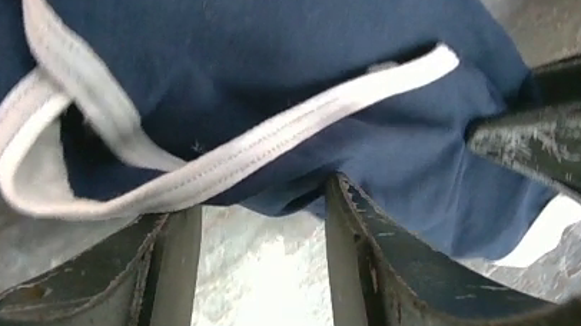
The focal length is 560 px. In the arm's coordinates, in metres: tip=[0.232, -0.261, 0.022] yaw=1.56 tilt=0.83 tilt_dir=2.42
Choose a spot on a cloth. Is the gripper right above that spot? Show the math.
Cloth: at (199, 30)
Spot straight below the gripper: (261, 188)
Gap right in the picture ≈ -0.013 m
Gap up in the picture ≈ 0.042 m
Picture right, in the arm's axes = (cos(yaw), sin(yaw)) = (cos(1.56), sin(1.56)) = (0.011, 1.000)
Picture up, in the arm's axes = (-sin(yaw), cos(yaw)) = (-1.000, 0.011)
Move = gap right × picture right + gap up × picture up = -0.013 × (0.011, 1.000) + 0.042 × (-1.000, 0.011) = (-0.042, -0.013) m
New position = tip + move = (0.232, -0.261) + (-0.042, -0.013) = (0.190, -0.274) m
Length of the move = √((-0.042)² + (-0.013)²) = 0.044 m
Lined up (within 0.02 m)? 0.044 ≥ 0.02, so no
